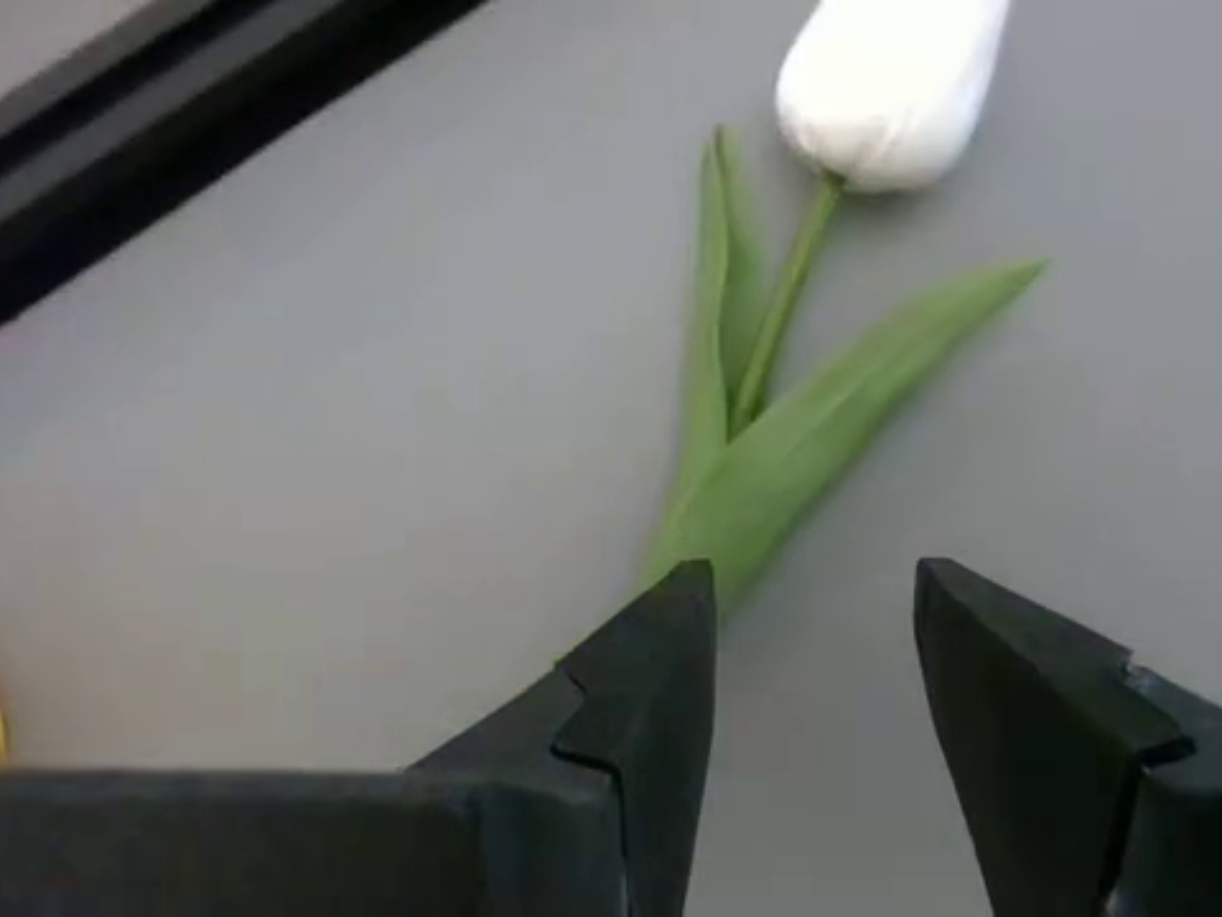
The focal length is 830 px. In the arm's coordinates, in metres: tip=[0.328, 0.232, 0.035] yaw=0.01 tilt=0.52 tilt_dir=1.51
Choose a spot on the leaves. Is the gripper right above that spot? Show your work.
Leaves: pixel (782, 436)
Going straight down, the gripper lands at: (789, 611)
Gap right in the picture ≈ -0.003 m
Gap up in the picture ≈ 0.028 m
Picture right, in the arm's axes = (cos(yaw), sin(yaw)) = (cos(0.01), sin(0.01)) = (1.000, 0.010)
Picture up, in the arm's axes = (-sin(yaw), cos(yaw)) = (-0.010, 1.000)
Move = gap right * picture right + gap up * picture up = -0.003 * (1.000, 0.010) + 0.028 * (-0.010, 1.000) = (-0.003, 0.028) m
Goal = tip + move = (0.328, 0.232) + (-0.003, 0.028) = (0.325, 0.260) m
Distance to move = sqrt((-0.003)^2 + 0.028^2) = 0.028 m
Lined up (within 0.02 m)? 0.028 >= 0.02, so no
